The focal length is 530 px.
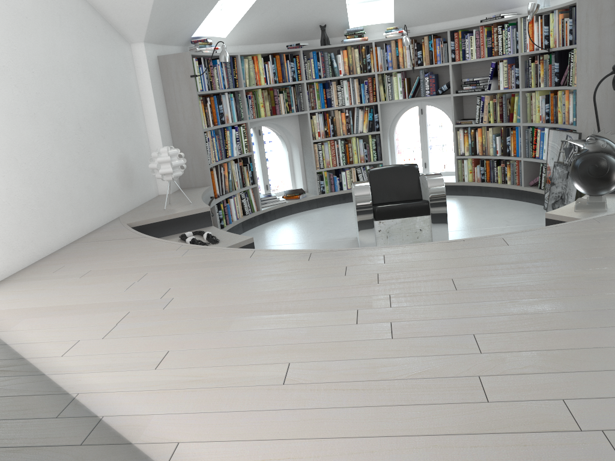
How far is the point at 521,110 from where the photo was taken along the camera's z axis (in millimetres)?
5917

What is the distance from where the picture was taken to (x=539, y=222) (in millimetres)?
5305

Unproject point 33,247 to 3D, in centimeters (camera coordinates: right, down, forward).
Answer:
(-176, 21, 341)

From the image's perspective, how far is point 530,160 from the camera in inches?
234

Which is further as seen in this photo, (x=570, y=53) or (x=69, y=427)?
(x=570, y=53)

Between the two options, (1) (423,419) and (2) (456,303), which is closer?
(1) (423,419)

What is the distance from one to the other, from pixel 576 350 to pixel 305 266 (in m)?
1.36

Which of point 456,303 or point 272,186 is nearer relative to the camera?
point 456,303

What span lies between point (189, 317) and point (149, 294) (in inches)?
17.0

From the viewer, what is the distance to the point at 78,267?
10.4 feet

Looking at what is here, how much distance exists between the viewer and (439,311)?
6.58 ft

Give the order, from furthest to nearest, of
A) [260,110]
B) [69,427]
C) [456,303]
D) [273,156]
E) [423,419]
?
[273,156] > [260,110] > [456,303] > [69,427] > [423,419]

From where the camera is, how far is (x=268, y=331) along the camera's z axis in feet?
6.61

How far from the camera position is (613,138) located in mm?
3522

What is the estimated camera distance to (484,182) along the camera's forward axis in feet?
21.6

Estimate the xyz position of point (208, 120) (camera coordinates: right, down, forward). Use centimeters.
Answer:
(-106, -101, 572)

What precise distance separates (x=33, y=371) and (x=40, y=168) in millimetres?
2005

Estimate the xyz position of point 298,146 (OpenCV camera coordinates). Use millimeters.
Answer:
(-118, -925, 7202)

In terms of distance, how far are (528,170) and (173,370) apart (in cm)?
533

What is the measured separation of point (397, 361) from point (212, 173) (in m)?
4.38

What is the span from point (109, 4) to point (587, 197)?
13.2ft

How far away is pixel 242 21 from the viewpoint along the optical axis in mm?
6134

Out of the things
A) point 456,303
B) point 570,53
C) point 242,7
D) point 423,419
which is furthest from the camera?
point 242,7
